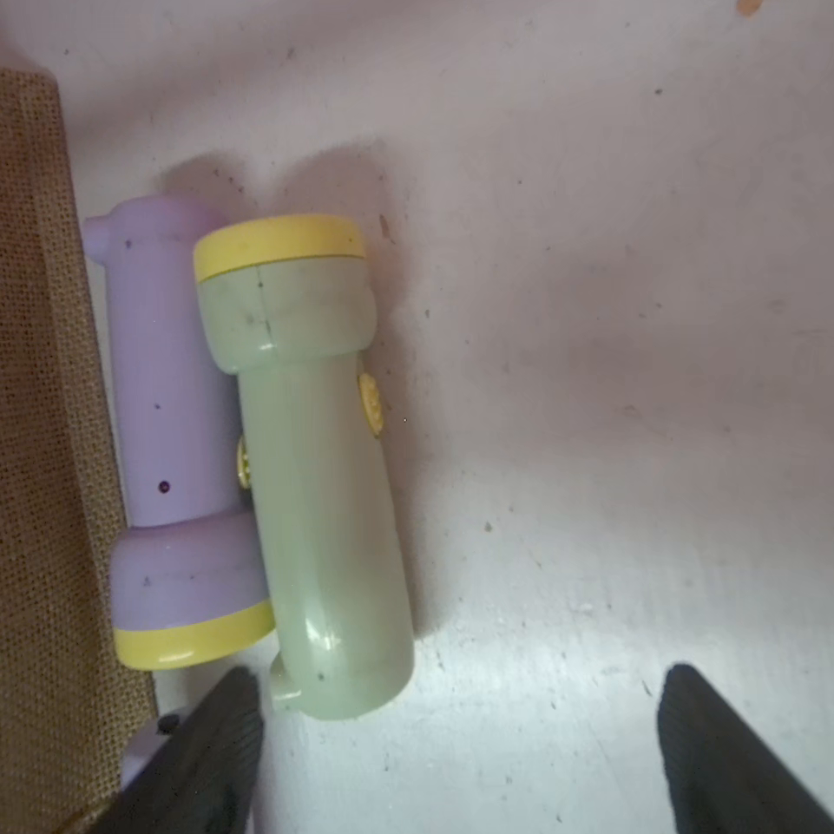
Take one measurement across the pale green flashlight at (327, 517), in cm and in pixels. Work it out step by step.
Actual span ~ 11.8 cm
Opposite edges: (272, 218), (364, 714)
Span in pixels = sqrt((364 - 272)**2 + (714 - 218)**2) = 504 px
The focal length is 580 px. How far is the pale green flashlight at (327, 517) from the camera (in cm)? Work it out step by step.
Distance from the camera = focal length * actual span / span in pixels = 580 * 11.8 / 504 = 13.6 cm
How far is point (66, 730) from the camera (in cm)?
19.2
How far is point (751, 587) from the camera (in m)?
0.150
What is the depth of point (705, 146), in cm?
15.2
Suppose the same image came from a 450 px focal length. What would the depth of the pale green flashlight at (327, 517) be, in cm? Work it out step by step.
Distance from the camera = focal length * actual span / span in pixels = 450 * 11.8 / 504 = 10.5 cm
